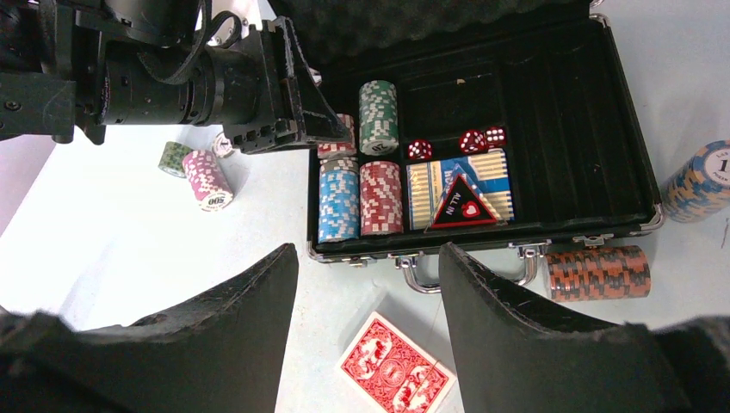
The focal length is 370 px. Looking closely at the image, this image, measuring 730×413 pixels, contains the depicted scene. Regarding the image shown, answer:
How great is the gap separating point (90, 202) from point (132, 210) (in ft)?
0.294

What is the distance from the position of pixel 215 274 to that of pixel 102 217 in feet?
0.748

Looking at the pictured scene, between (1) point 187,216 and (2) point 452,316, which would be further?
(1) point 187,216

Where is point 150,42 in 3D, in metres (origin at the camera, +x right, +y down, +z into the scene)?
(-0.122, -0.092, 0.206)

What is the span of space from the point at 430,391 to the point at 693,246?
0.239 meters

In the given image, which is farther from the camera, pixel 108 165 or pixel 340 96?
pixel 108 165

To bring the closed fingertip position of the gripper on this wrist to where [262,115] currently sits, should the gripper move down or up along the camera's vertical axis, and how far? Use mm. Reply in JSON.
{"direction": "up", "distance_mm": 89}

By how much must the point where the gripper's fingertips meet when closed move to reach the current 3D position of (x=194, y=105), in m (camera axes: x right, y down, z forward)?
(-0.117, -0.087, 0.101)

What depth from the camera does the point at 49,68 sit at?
19.0 centimetres

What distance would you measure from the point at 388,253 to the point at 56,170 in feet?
1.923

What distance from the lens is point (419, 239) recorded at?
32.2 centimetres

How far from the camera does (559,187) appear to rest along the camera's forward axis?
1.070 ft

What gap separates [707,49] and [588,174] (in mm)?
160

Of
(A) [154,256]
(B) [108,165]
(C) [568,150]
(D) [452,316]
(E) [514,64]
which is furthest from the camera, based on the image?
(B) [108,165]

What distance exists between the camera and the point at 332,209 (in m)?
0.350

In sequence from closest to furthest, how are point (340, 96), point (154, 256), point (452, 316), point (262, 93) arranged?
point (452, 316), point (262, 93), point (340, 96), point (154, 256)

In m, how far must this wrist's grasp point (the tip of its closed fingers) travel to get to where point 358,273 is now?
0.230

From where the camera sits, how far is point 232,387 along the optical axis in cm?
8.1

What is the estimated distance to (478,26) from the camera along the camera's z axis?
36.4 centimetres

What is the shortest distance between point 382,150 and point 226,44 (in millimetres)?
170

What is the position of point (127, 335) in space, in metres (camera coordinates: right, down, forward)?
(-0.038, 0.020, 0.058)

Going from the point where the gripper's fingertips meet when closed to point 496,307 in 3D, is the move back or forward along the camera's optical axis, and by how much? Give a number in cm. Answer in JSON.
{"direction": "back", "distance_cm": 6.6}

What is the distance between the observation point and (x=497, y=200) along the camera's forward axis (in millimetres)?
321

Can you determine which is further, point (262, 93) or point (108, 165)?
point (108, 165)

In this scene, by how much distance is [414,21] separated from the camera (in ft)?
1.208

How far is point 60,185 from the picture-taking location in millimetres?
572

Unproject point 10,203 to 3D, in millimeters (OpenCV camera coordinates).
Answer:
(-594, -6, 610)
